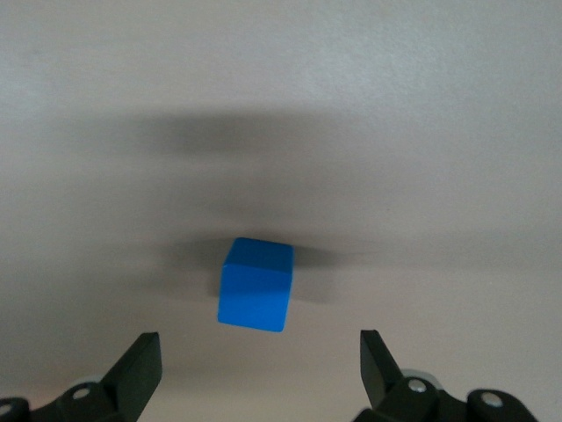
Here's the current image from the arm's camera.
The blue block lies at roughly 23.8 cm from the camera.
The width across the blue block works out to 4.9 cm.
